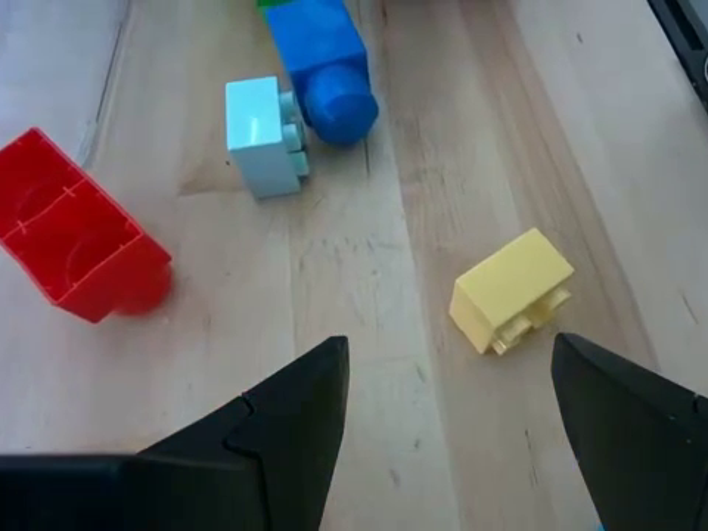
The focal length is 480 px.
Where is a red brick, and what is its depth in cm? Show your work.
Position in the image: (62, 221)
Opposite edges: (27, 271), (106, 192)
Apparent span = sqrt((106 - 27)^2 + (271 - 192)^2) = 112 px
Physical span ≈ 3.2 cm
Depth = focal length * physical span / apparent span = 480 * 3.2 / 112 = 13.7 cm
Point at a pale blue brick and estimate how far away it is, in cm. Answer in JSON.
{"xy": [263, 133], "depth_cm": 16.6}
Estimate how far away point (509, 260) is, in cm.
14.5
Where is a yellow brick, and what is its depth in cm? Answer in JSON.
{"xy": [509, 288], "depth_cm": 14.1}
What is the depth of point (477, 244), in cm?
18.3
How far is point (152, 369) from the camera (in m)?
0.162
